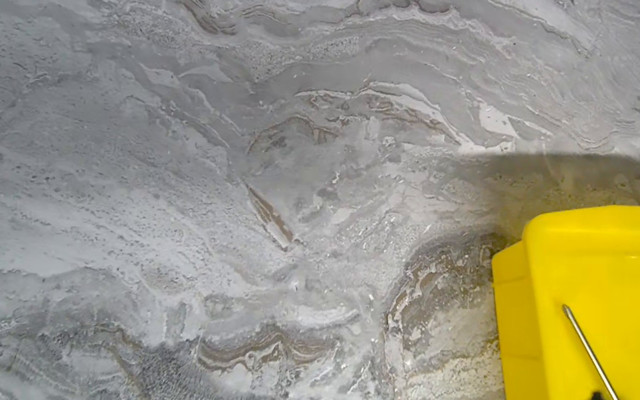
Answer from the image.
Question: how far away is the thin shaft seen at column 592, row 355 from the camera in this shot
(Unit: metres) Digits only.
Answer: 0.283

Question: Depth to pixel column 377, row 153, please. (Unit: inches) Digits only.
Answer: 13.0

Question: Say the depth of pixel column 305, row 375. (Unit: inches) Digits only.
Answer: 11.4

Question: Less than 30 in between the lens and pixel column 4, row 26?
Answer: Yes.

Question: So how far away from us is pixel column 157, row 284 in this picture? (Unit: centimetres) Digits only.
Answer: 30.5

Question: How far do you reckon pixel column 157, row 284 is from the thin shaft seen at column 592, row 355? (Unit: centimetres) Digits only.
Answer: 29.3

